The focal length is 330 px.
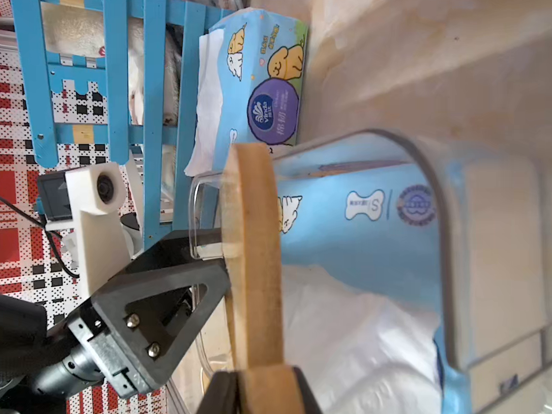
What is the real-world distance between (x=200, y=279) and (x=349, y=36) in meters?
0.188

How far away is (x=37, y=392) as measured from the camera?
0.800 ft

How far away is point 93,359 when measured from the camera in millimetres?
216

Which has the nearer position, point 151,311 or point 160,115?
point 151,311

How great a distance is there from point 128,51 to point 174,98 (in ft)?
0.214

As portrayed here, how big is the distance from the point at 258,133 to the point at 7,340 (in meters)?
0.230

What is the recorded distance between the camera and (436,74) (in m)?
0.184

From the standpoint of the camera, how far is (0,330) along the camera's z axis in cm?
20.7

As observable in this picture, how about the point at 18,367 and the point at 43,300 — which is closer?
the point at 18,367

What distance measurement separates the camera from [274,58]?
259 millimetres

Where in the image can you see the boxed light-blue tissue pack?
(354, 219)

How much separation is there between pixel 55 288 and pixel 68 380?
58.5 cm

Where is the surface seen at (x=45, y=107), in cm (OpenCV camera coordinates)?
(-23.0, -9.2, 30.8)

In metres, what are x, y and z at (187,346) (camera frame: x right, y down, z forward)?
(-0.055, 0.080, 0.197)

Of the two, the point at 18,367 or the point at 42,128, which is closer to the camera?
the point at 18,367

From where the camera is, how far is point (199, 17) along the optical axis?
34.1cm

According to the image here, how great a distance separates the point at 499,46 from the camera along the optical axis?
15.8cm

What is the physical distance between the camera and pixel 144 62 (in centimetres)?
33.7
